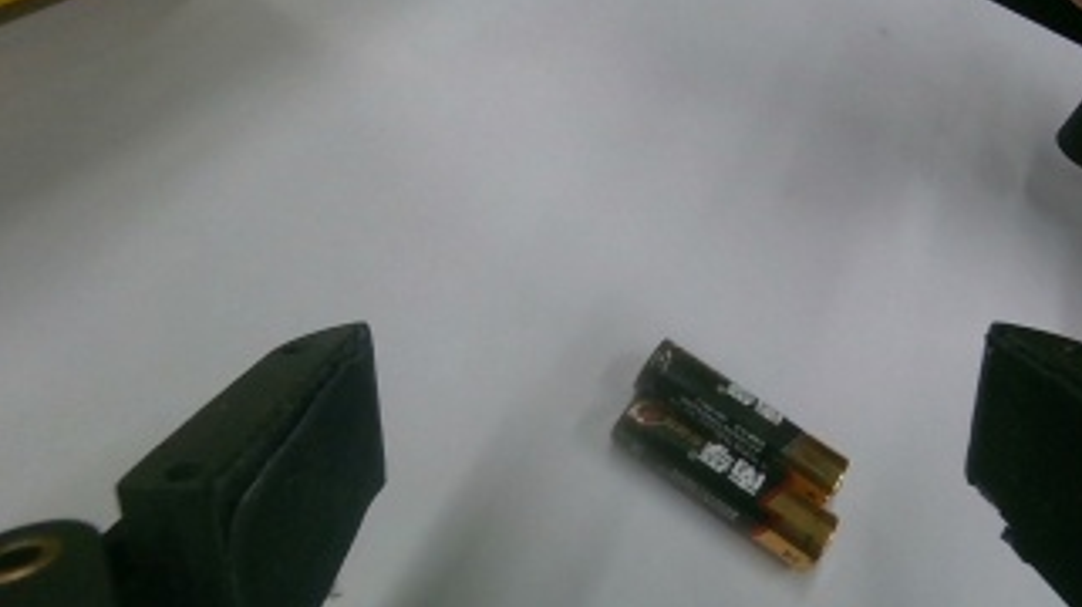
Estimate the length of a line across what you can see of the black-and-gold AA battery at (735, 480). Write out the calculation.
Physical size ~ 4.9 cm
Edges: (632, 407), (827, 545)
Apparent size = sqrt((827 - 632)**2 + (545 - 407)**2) = 239 px
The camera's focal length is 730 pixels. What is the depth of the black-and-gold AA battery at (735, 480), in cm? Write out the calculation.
Distance = focal length * physical size / apparent size = 730 * 4.9 / 239 = 15.0 cm
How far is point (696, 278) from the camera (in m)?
0.200
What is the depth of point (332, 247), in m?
0.176
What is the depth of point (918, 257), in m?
0.230
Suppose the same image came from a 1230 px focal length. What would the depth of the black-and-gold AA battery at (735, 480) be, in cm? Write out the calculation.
Distance = focal length * physical size / apparent size = 1230 * 4.9 / 239 = 25.2 cm
